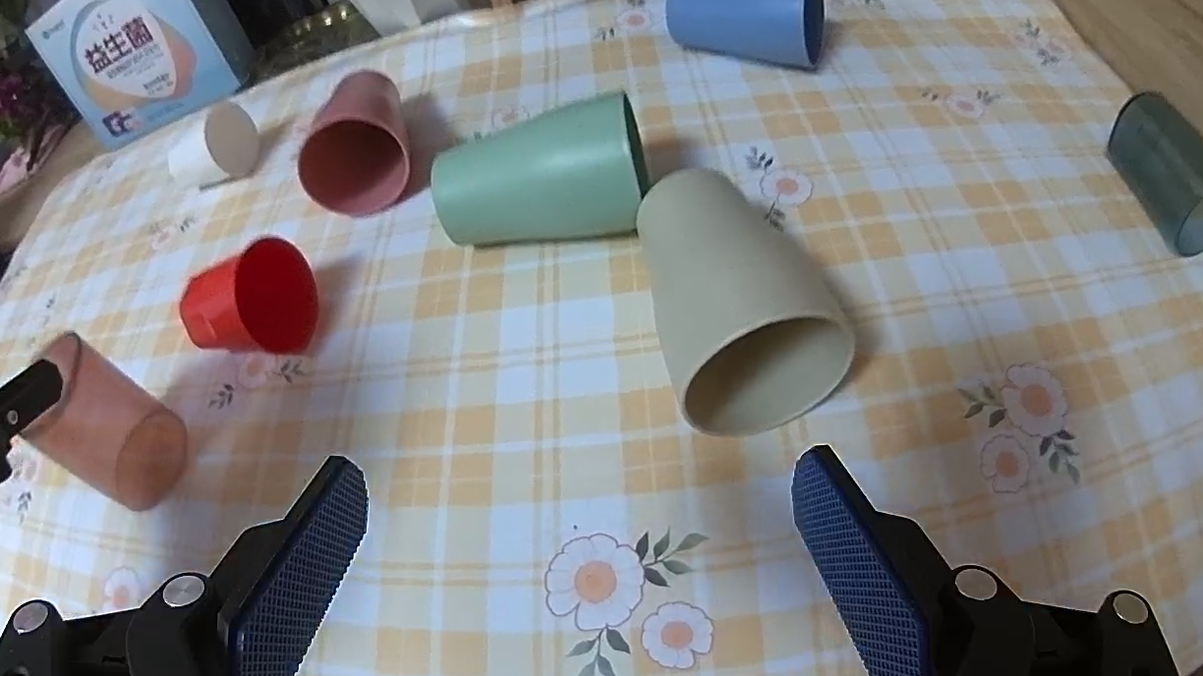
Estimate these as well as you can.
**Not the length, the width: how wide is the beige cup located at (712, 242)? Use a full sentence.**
The width of the beige cup located at (712, 242) is 6.6 centimeters.

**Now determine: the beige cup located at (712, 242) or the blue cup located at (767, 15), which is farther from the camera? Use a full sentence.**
Depth comparison of the beige cup located at (712, 242) and the blue cup located at (767, 15): the farther is the blue cup.

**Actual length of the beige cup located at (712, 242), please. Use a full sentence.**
The true length of the beige cup located at (712, 242), not its pixel size, is 11.6 centimeters.

